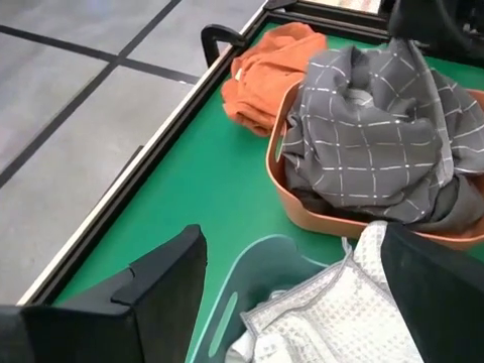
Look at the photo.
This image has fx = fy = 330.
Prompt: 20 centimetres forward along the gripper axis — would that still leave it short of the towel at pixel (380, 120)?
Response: yes

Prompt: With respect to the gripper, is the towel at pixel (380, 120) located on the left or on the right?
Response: Relative to the end effector, the towel at pixel (380, 120) falls on the right.

